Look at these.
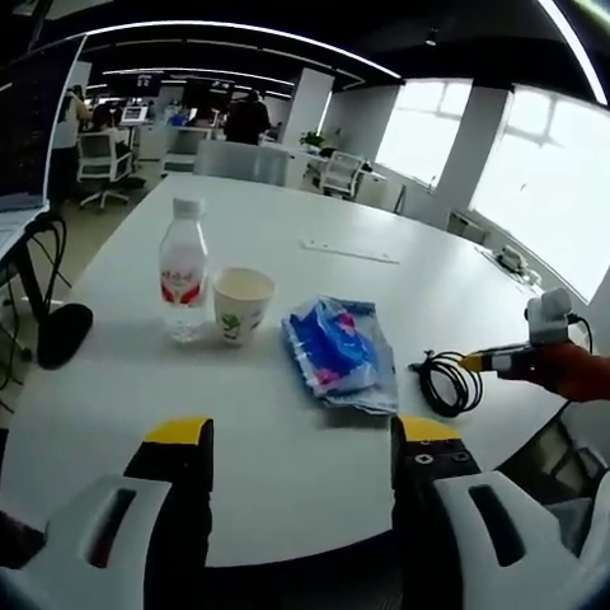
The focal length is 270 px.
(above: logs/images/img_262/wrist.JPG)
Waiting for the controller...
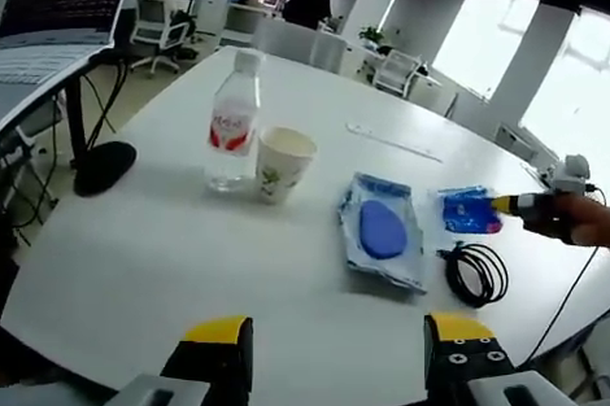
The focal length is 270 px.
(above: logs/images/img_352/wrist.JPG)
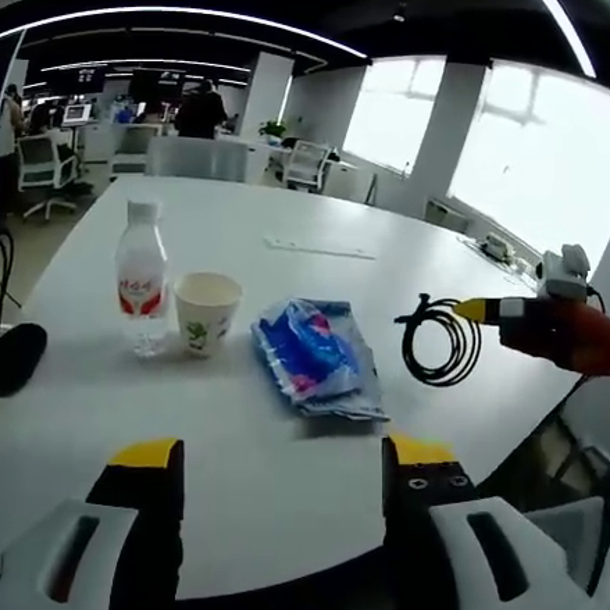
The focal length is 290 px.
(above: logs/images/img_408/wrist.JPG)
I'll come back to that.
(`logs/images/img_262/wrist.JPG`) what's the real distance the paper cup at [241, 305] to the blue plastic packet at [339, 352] The distance is about 12.8 cm.
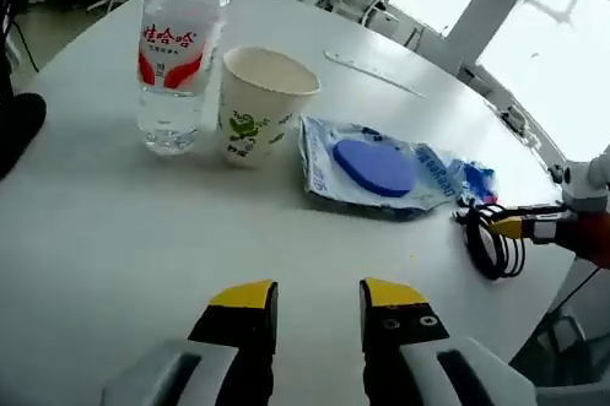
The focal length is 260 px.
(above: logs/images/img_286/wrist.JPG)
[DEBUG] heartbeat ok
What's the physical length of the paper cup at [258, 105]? Looks like 9.7 cm.
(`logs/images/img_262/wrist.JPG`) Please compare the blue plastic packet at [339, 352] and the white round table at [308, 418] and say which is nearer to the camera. The white round table, by the look of it.
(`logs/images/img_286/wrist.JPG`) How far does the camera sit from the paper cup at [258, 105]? 16.3 cm from the camera.
